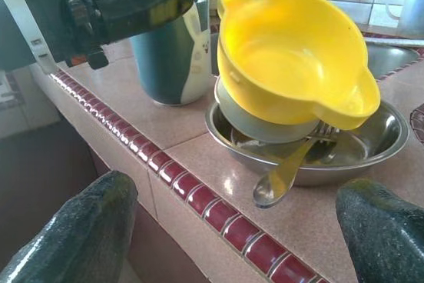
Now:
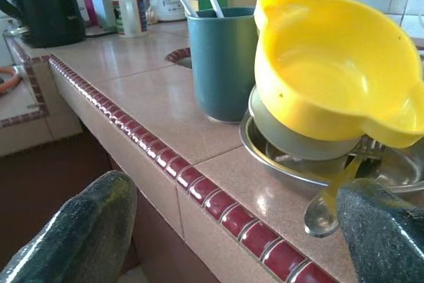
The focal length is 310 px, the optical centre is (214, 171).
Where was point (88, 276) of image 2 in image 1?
on the gripper
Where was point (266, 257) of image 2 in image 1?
[226, 231]
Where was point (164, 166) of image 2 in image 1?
[136, 151]
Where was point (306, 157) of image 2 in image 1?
[269, 141]
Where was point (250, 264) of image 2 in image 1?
[214, 239]
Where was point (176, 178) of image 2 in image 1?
[147, 163]
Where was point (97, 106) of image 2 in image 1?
[72, 94]
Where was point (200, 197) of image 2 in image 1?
[170, 180]
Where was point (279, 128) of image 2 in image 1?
[244, 114]
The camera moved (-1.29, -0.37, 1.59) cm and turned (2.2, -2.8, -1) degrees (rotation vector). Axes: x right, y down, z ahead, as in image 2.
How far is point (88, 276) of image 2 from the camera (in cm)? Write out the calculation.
Same point in image 1: it moves with the camera, so can't triangulate
Estimated depth: about 6.3 cm
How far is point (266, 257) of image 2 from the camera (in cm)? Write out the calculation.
Same point in image 1: (226, 231)
Lens distortion: small
Corrected for the turn = (226, 231) rotated by (-2.2, 2.8, 1) degrees = (240, 244)
Disparity in x = 240 - 266 = -26 px
Pixels from centre = 240 - 214 = 26 px
Depth = (focal length * move right - pixels from centre * move ahead) / disparity = (310 * (-1.29) - 26 * 1.59) / (-26) = (-399.9 - 41.34) / (-26) = -441.24 / (-26) = 17.0 cm
